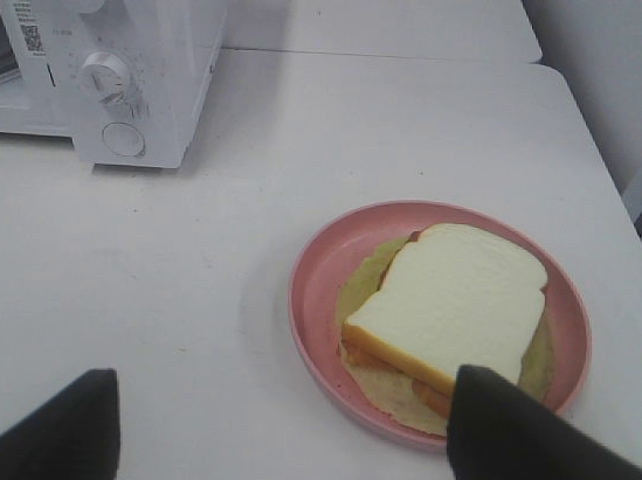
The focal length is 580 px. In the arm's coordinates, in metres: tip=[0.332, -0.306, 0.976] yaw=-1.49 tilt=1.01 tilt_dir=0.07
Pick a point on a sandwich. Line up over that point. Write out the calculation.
Sandwich: at (449, 306)
Where the gripper would land: below the picture
Gap right in the picture: about 0.117 m
Gap up in the picture: about 0.158 m
Picture right, in the arm's axes = (cos(yaw), sin(yaw)) = (cos(-1.49), sin(-1.49)) = (0.081, -0.997)
Picture up, in the arm's axes = (-sin(yaw), cos(yaw)) = (0.997, 0.081)
Move = gap right * picture right + gap up * picture up = 0.117 * (0.081, -0.997) + 0.158 * (0.997, 0.081) = (0.167, -0.104) m
Goal = tip + move = (0.332, -0.306) + (0.167, -0.104) = (0.499, -0.410) m
Distance to move = sqrt(0.167^2 + (-0.104)^2) = 0.197 m
Lined up before moving (within 0.02 m)? 0.197 >= 0.02, so no
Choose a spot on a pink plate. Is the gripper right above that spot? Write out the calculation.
Pink plate: at (311, 306)
Where the gripper would land: below the picture
Gap right in the picture: about 0.030 m
Gap up in the picture: about 0.185 m
Picture right, in the arm's axes = (cos(yaw), sin(yaw)) = (cos(-1.49), sin(-1.49)) = (0.081, -0.997)
Picture up, in the arm's axes = (-sin(yaw), cos(yaw)) = (0.997, 0.081)
Move = gap right * picture right + gap up * picture up = 0.030 * (0.081, -0.997) + 0.185 * (0.997, 0.081) = (0.187, -0.015) m
Goal = tip + move = (0.332, -0.306) + (0.187, -0.015) = (0.519, -0.321) m
Distance to move = sqrt(0.187^2 + (-0.015)^2) = 0.188 m
Lined up (within 0.02 m)? 0.188 >= 0.02, so no
